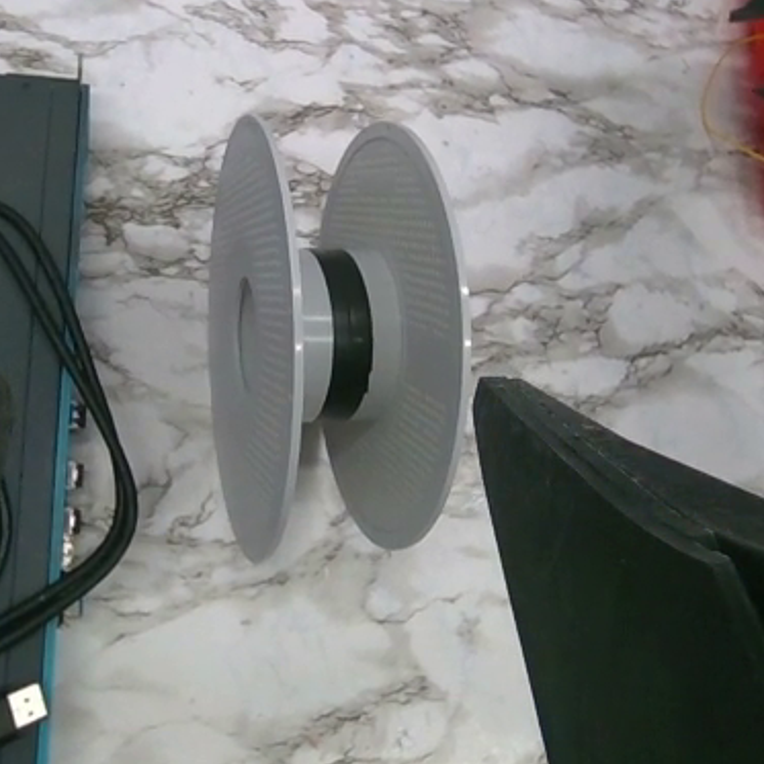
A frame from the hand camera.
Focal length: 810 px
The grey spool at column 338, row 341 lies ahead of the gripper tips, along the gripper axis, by 0.12 m.
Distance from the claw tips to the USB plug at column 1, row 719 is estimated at 0.28 m.
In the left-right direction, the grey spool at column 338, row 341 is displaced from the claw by 0.03 m to the right.
